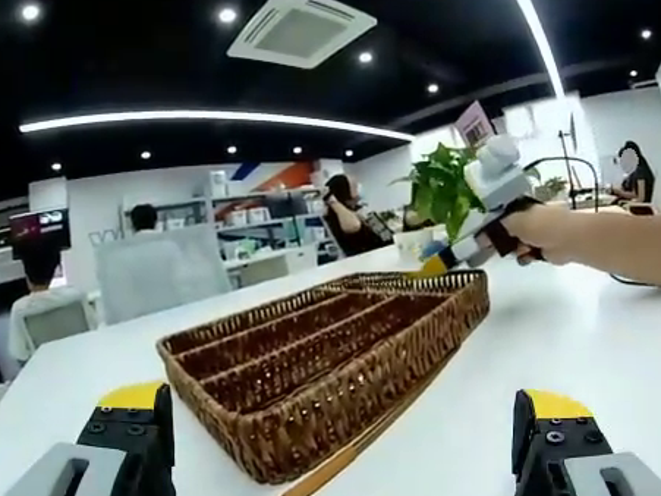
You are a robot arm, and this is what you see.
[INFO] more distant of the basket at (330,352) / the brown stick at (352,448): The basket.
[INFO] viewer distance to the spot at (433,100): 3.99 m.
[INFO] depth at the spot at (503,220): 0.31 m.
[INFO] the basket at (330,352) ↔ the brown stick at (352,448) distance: 0.12 m.
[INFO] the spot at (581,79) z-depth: 2.88 m.
